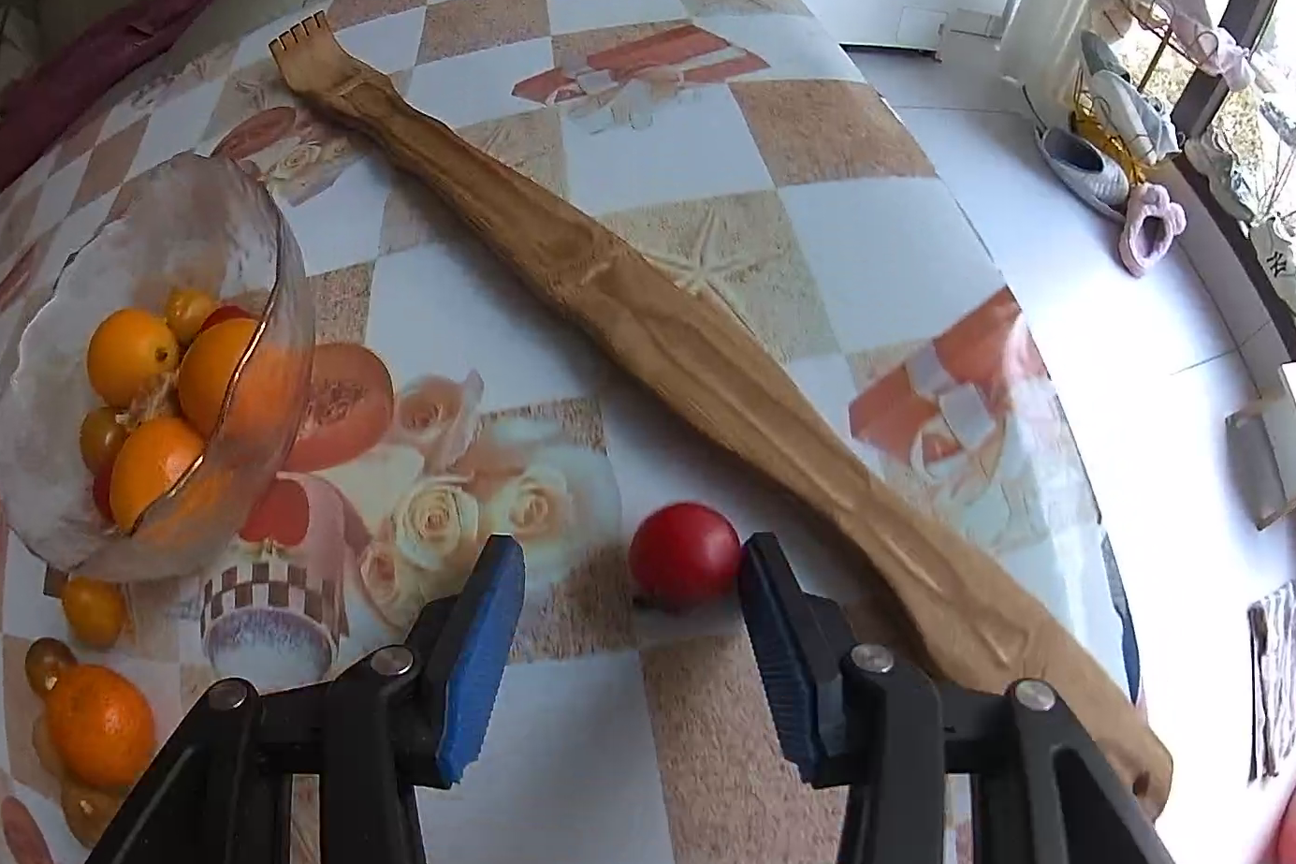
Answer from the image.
Query: Turn the picture upside down. Is the red cherry tomato at <687, 546> now to the left or right of the long wooden back scratcher?
[a] right
[b] left
Result: a
Query: If we want the long wooden back scratcher and the red cherry tomato at <687, 546> less likely to touch, which way should the red cherry tomato at <687, 546> be nudged sideways in the picture, left or right?
[a] left
[b] right
Result: a
